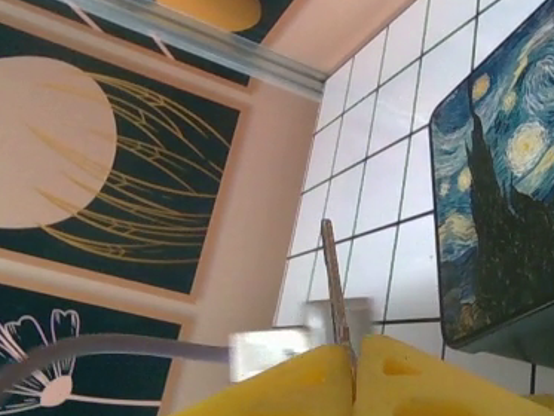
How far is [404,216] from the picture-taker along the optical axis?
586mm

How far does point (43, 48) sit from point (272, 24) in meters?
0.34

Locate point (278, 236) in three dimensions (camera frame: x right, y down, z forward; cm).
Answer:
(0.4, 4.3, 91.7)

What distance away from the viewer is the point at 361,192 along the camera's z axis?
2.287ft

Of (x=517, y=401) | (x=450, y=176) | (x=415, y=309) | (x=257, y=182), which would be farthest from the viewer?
(x=257, y=182)

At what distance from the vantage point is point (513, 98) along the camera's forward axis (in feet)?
1.07

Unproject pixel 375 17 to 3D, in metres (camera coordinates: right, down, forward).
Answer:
(0.139, -0.271, 0.806)

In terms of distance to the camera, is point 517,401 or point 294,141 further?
point 294,141

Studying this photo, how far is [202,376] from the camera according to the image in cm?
86.6

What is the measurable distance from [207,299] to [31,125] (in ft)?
1.15

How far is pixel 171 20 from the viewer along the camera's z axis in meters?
0.93

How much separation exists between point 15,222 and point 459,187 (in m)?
0.66

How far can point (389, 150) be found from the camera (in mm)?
656

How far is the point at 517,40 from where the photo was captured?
339 millimetres

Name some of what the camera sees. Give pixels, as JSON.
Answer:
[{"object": "key", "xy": [333, 281]}]

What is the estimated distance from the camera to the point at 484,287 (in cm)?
30.9

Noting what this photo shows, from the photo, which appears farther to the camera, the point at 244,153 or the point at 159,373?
the point at 244,153

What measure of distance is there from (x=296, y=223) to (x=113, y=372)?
1.049 feet
